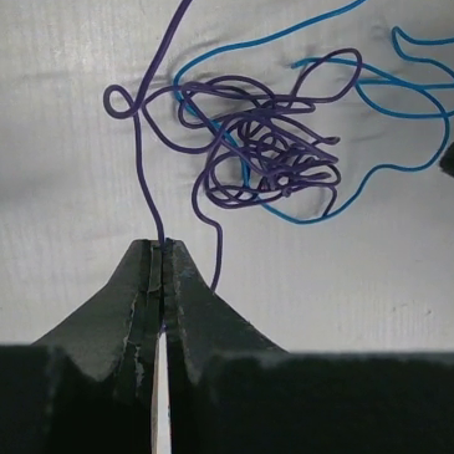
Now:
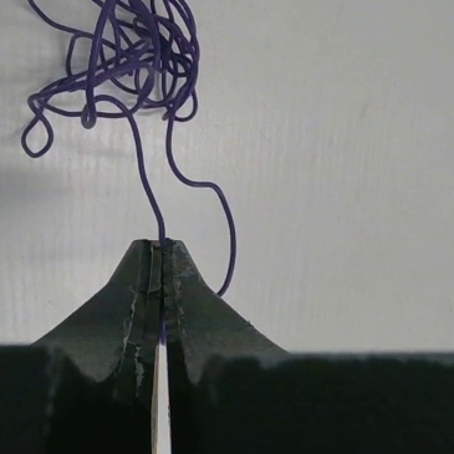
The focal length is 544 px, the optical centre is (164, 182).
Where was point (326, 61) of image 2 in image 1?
out of view
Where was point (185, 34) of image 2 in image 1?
moved
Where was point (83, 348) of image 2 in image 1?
on the gripper
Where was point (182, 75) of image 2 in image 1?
moved
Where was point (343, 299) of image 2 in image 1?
[338, 243]
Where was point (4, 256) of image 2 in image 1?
out of view
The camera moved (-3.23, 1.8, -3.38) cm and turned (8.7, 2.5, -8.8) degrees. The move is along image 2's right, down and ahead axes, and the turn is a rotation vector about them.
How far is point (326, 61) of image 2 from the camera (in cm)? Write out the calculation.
In image 1: out of view, so can't triangulate
Depth by eye: about 26.7 cm
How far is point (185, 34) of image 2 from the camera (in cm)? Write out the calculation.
In image 1: it moved, so can't triangulate
Depth by eye: about 23.7 cm
